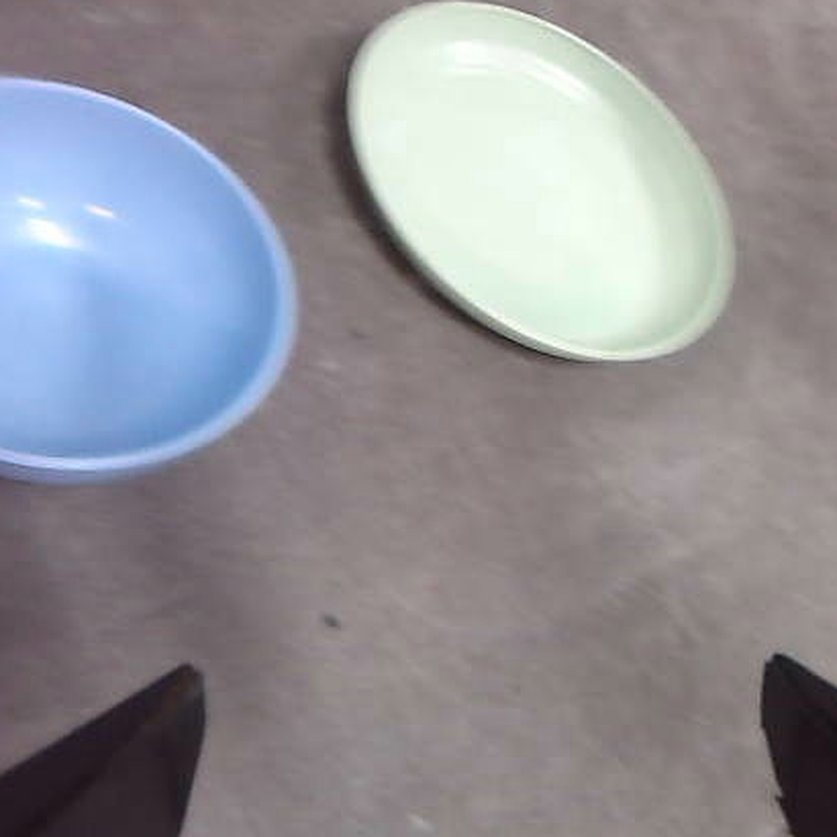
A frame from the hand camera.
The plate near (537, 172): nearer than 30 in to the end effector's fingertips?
Yes.
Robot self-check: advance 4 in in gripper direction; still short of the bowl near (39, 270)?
Yes.
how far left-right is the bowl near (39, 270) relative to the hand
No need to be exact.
6 in left.
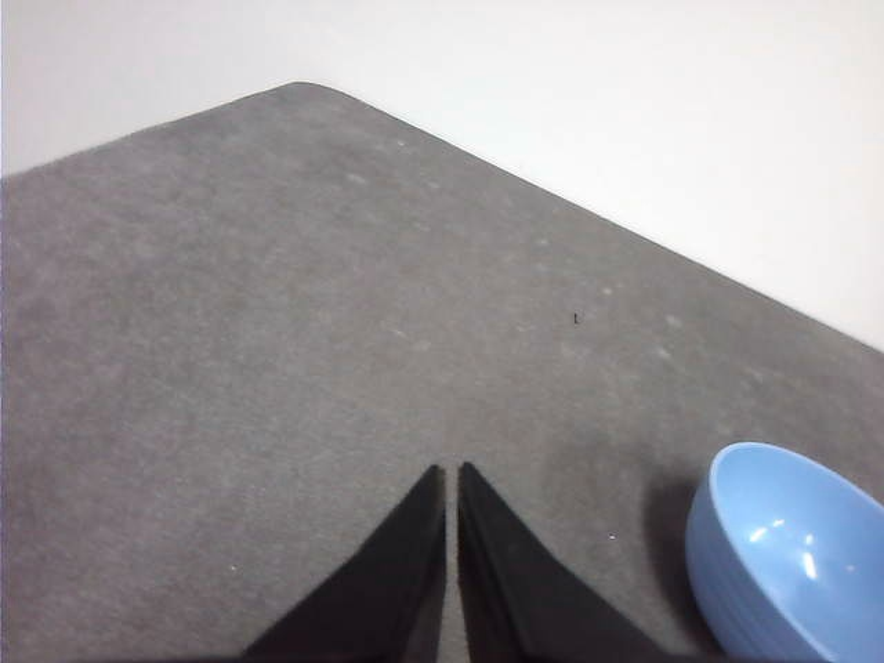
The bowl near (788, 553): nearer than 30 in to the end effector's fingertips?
Yes.
